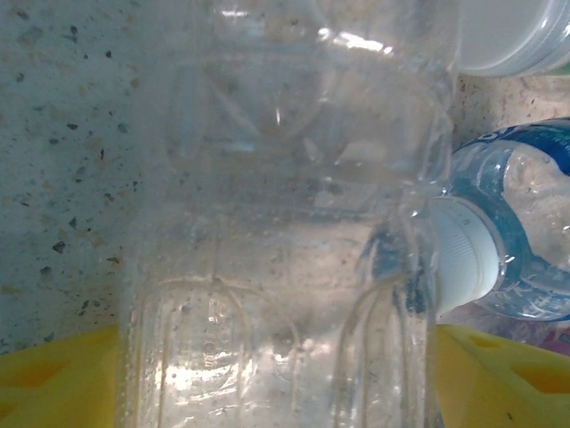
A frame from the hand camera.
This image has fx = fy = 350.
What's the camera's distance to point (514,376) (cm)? 6.4cm from the camera.
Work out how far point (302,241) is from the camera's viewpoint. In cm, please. Depth: 10.2cm.
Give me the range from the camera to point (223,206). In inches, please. It's 3.9in away.
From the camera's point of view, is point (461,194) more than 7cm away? Yes.
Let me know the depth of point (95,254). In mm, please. That's 92mm.
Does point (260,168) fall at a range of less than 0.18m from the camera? Yes.
